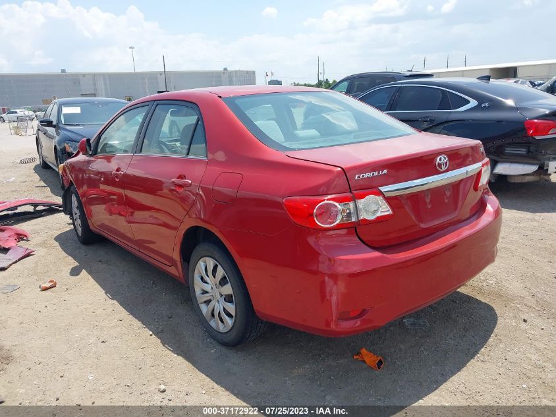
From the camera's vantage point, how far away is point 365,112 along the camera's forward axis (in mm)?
3630

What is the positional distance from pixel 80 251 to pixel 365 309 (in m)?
3.89

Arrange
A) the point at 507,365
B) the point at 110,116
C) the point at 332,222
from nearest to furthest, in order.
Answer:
the point at 332,222, the point at 507,365, the point at 110,116

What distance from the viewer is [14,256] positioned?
5.05 m

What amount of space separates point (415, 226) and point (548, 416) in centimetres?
115

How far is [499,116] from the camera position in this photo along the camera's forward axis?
605cm

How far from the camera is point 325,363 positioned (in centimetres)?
290

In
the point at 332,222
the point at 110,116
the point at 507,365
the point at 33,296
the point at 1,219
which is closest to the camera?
the point at 332,222

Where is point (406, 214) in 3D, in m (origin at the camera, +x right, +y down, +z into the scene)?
(0.70, 0.03, 2.53)

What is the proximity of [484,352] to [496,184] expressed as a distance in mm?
4849

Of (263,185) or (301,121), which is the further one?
(301,121)

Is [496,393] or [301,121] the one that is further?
[301,121]

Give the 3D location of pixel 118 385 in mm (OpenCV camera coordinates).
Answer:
(-966, 1072, 2827)

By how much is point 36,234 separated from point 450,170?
17.2ft

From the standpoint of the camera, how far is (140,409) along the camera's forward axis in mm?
2598

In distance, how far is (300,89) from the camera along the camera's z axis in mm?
3771

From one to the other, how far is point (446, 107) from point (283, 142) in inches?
180

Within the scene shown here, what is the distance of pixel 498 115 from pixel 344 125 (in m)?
3.73

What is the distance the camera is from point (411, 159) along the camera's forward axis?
8.37ft

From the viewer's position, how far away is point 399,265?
2.44 m

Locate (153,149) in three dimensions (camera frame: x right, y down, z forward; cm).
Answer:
(-100, -47, 374)

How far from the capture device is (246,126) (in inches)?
118

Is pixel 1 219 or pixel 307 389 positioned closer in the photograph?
pixel 307 389
